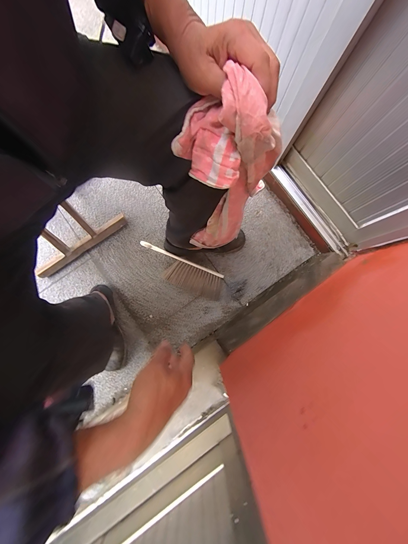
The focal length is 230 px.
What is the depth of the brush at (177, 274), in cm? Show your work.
Edges: (140, 244), (224, 279)
Real size across the line of sight ≈ 28.3 cm
Size in pixels = √((224 - 140)² + (279 - 244)²) = 91 px
Distance from the camera = focal length · real size / size in pixels = 230 · 28.3 / 91 = 71.5 cm
